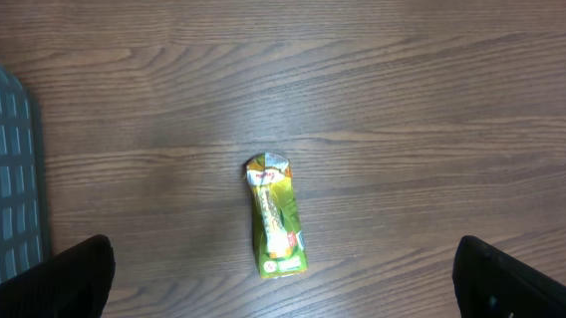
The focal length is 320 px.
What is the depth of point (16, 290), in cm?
6.3
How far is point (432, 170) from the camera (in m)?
0.436
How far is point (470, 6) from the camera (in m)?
0.452
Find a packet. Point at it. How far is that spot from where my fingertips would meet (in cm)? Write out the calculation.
Where the fingertips would meet: at (275, 254), depth ≈ 9.5 cm
Packet: at (278, 239), depth ≈ 35.7 cm
Ahead = object depth - fingertip depth = 35.7 - 9.5 = 26.2 cm
Right of the fingertips ≈ 0.1 cm
Down from the fingertips ≈ 7.7 cm
Total distance = sqrt(ahead^2 + right^2 + down^2) = sqrt(26.2^2 + 0.1^2 + 7.7^2) = 27.3 cm
